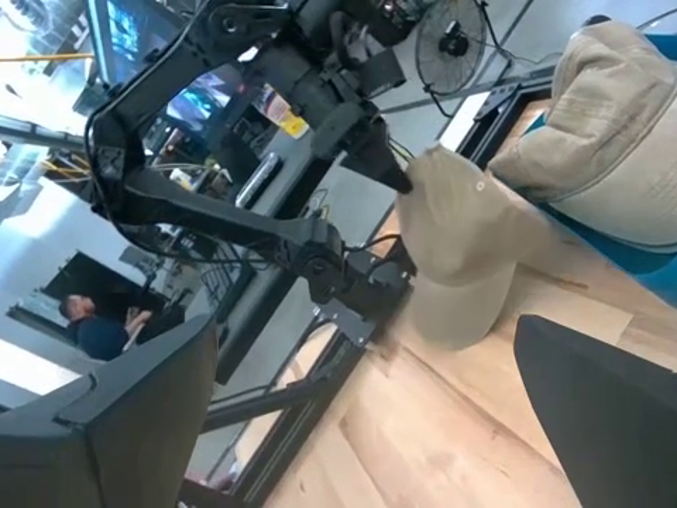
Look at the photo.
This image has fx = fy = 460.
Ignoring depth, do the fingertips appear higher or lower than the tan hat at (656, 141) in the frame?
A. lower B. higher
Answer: A
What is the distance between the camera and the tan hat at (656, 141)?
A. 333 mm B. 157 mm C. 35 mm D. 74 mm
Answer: A
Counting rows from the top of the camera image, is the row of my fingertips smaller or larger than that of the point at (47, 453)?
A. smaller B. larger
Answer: A
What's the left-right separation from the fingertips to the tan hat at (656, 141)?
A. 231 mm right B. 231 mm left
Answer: A
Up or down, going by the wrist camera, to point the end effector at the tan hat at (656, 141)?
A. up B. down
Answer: A
